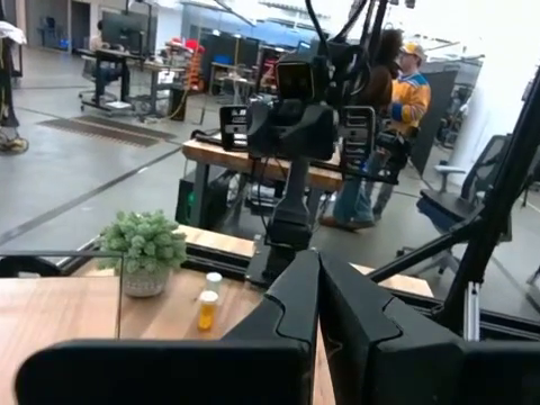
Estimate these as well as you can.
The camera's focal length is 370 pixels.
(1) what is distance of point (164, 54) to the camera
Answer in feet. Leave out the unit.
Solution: 17.3
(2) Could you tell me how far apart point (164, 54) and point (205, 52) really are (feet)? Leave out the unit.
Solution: 1.9
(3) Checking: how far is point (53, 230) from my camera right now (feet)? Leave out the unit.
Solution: 7.9
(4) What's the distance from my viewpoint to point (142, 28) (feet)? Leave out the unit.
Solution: 16.6
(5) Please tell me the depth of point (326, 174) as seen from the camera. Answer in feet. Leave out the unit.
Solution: 5.2
